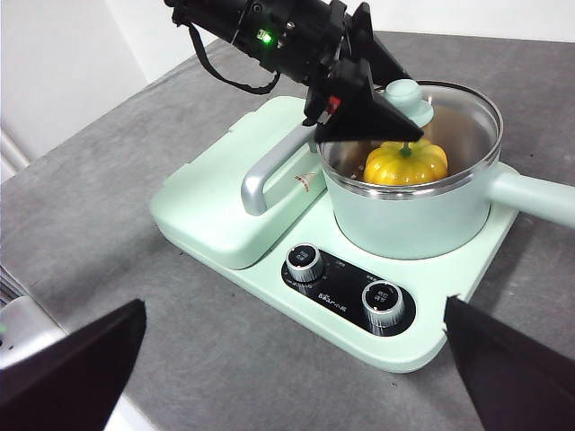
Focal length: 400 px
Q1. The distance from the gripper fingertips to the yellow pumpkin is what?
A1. about 296mm

